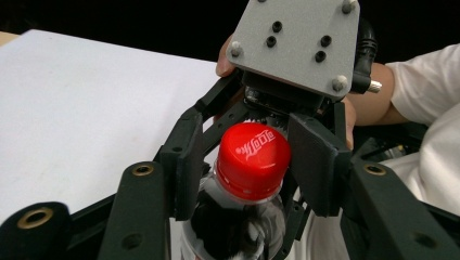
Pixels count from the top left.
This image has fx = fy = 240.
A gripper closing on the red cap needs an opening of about thirty millimetres.
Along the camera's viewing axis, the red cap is one hundred two millimetres out.
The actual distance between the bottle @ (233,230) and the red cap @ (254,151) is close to forty-two millimetres.
